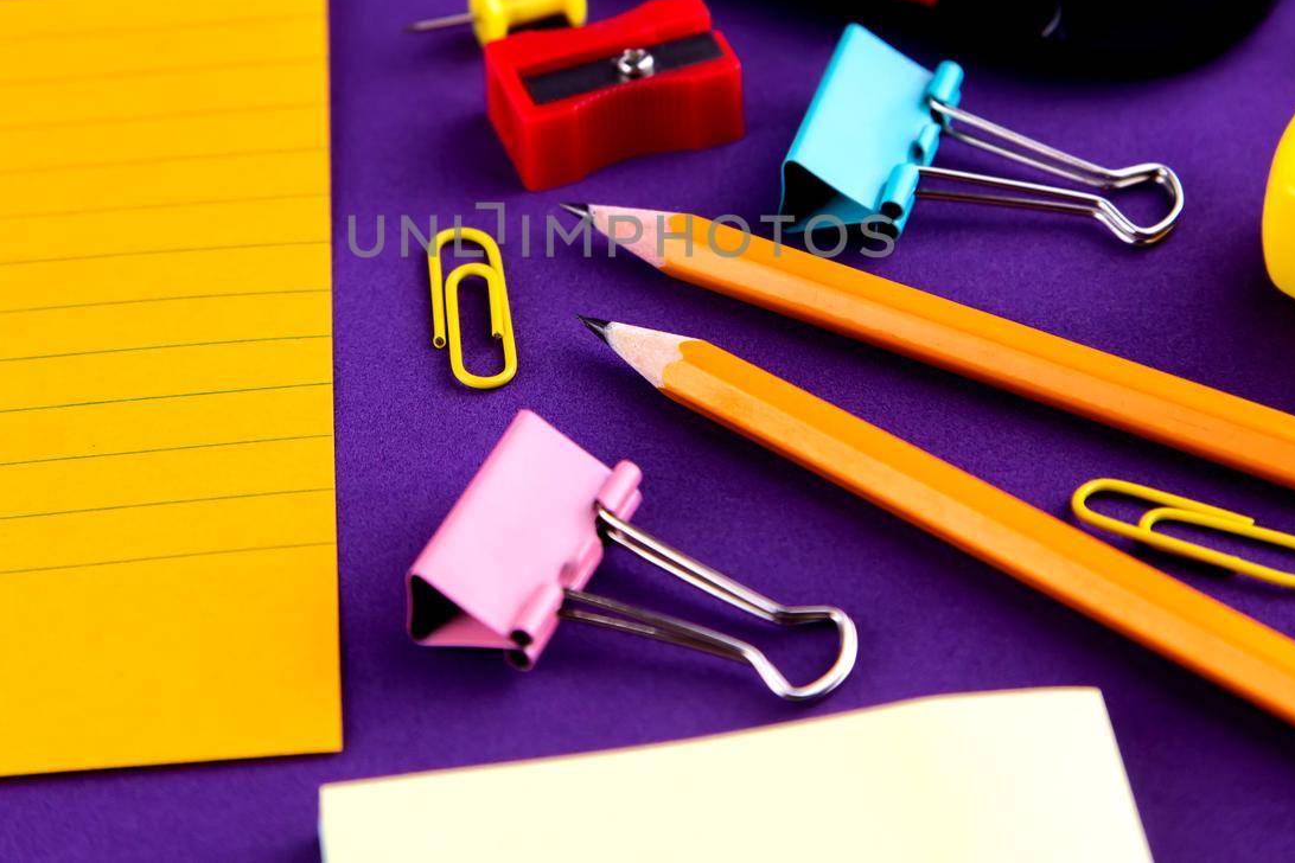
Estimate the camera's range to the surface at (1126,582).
About 28.3 centimeters
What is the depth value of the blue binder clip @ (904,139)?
About 32.4 centimeters
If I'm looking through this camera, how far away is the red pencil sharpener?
About 32.3 centimeters
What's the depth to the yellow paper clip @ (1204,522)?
About 29.3 centimeters
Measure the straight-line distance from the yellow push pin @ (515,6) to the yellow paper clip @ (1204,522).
About 10.6 centimeters
